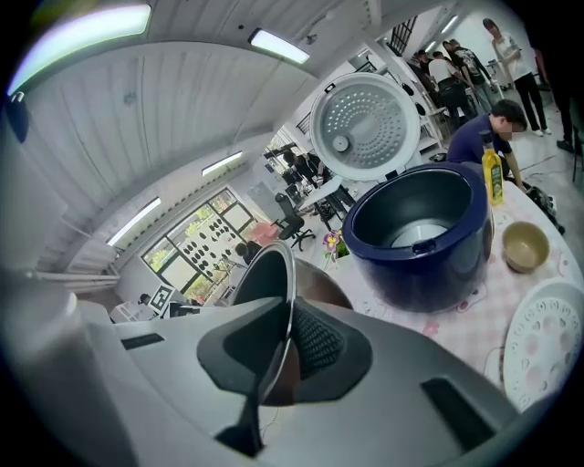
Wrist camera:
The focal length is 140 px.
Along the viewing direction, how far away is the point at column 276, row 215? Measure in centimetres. 477.5cm
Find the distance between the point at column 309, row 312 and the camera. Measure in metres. 0.084m
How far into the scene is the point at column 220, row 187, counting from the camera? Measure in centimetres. 427.7cm
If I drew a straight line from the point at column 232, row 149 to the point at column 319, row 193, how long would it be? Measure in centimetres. 258.1cm
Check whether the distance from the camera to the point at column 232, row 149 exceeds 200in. no
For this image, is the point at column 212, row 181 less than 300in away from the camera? yes
